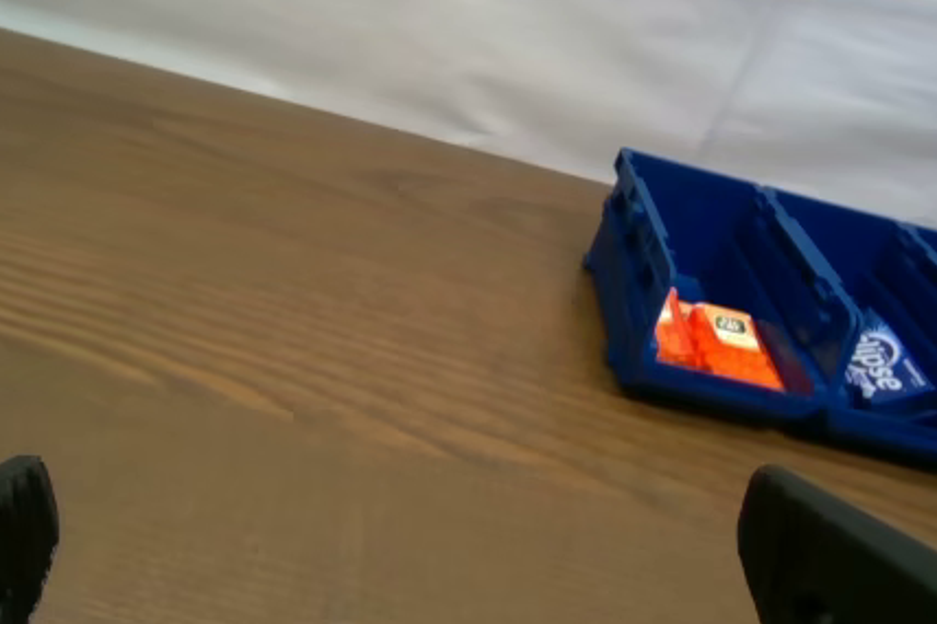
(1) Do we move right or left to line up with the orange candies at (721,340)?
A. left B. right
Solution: B
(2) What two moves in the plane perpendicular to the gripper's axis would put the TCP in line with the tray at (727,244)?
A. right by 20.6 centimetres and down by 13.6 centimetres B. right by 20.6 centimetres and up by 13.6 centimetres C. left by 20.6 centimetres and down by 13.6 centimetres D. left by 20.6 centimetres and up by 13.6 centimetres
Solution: A
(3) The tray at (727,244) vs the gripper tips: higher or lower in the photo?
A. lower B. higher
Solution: B
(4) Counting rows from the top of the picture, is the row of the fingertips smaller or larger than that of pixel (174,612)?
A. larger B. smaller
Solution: B
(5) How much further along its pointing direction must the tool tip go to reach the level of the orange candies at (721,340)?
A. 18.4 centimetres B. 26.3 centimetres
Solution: B
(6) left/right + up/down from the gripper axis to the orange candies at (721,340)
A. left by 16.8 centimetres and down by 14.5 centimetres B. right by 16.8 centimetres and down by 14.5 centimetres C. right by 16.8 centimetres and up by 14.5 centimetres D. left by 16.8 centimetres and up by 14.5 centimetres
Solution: B
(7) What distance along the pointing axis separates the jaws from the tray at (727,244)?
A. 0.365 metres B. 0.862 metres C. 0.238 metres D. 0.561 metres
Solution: A
